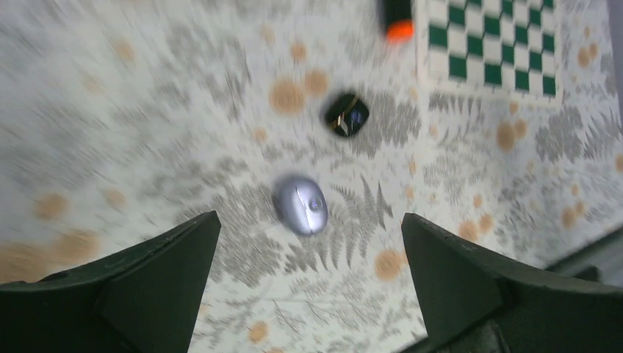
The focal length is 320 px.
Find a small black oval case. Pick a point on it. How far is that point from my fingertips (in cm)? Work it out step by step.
Where the fingertips would meet: pixel (308, 219), depth ~ 14.9 cm
Small black oval case: pixel (347, 115), depth ~ 35.0 cm
Ahead = object depth - fingertip depth = 35.0 - 14.9 = 20.1 cm
Right of the fingertips ~ 4.0 cm
Down from the fingertips ~ -9.0 cm
Total distance = sqrt(ahead**2 + right**2 + down**2) = sqrt(20.1**2 + 4.0**2 + (-9.0)**2) = 22.4 cm
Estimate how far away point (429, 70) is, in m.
0.431
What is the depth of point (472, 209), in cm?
46.4
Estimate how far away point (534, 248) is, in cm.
52.6
